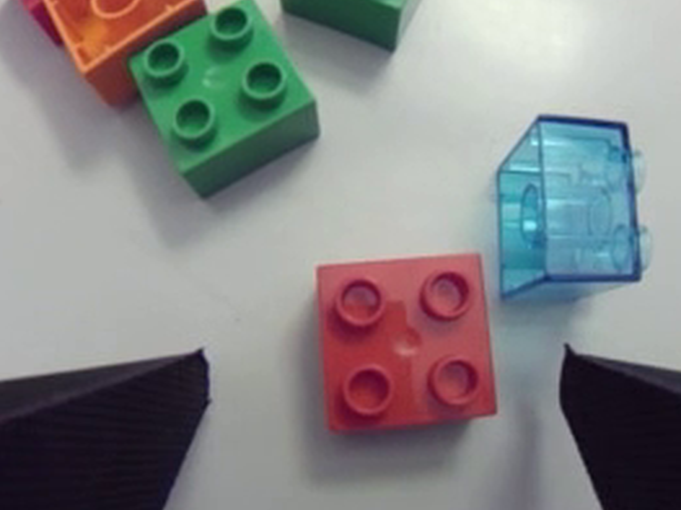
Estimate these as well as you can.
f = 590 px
How far away does the red brick sit from the point where this was shot in m? Format: JSON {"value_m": 0.108}
From this photo, how wide is the red brick in m? Format: JSON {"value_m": 0.032}
